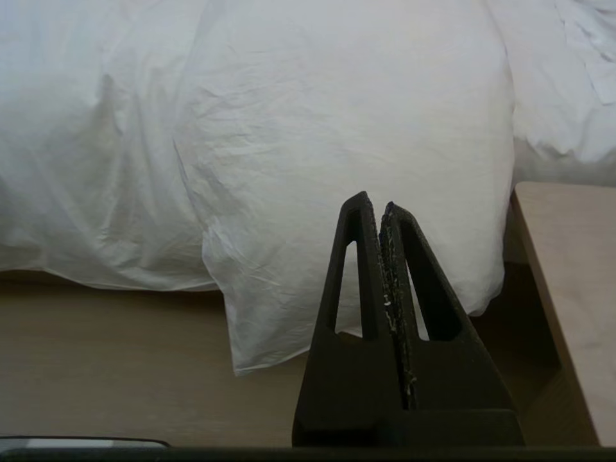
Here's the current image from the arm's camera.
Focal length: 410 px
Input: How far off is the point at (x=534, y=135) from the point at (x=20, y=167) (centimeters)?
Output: 68.1 centimeters.
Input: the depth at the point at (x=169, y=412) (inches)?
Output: 32.5 inches.
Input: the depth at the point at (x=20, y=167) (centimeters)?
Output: 60.5 centimeters.
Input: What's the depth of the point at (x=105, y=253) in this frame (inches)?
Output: 26.3 inches.
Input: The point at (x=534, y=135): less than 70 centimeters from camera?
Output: Yes.
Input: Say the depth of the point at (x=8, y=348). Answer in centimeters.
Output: 93.5 centimeters.
